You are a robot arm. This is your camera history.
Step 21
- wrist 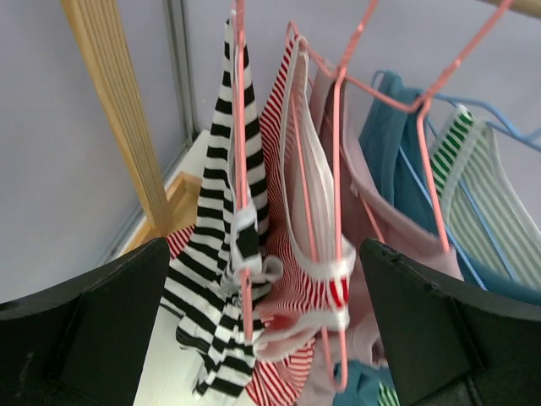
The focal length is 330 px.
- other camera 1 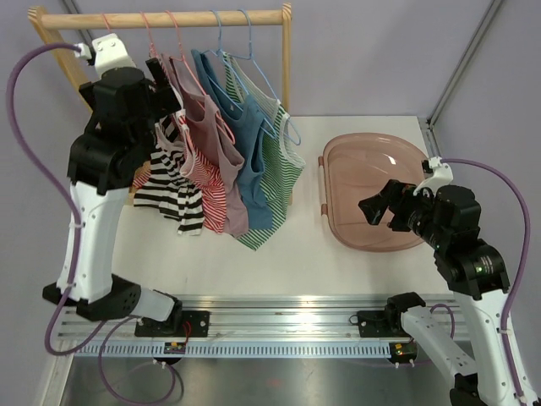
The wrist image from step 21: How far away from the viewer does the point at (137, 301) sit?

The depth is 11.6 cm.

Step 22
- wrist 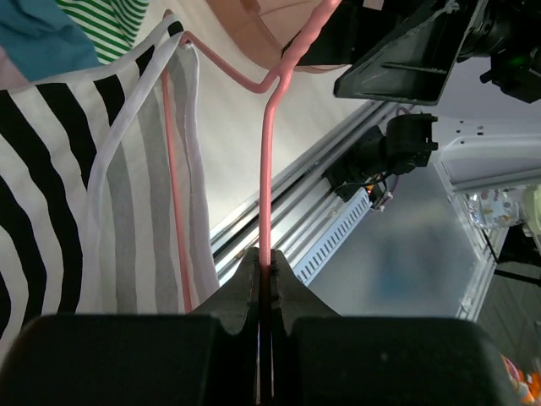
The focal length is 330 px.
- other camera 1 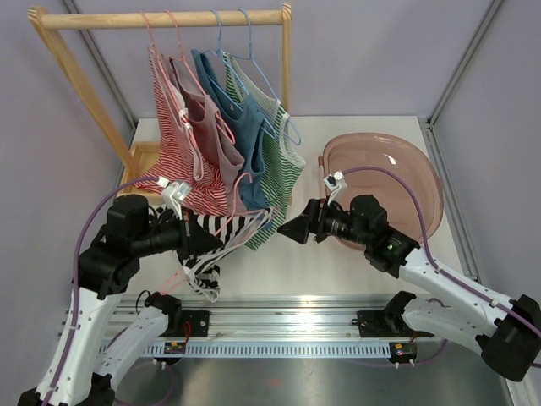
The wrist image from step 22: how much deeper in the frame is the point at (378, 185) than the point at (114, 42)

My estimate is 29.2 cm.

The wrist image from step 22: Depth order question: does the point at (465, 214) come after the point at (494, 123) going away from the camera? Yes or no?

yes

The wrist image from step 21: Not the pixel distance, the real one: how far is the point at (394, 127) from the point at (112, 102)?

It's about 30.1 cm.

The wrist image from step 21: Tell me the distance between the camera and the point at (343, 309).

It's roughly 23.1 cm from the lens.

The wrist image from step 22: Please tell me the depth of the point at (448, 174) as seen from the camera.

Somewhere near 85.1 cm.

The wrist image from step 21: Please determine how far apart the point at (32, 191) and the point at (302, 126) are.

Looks like 36.0 cm.

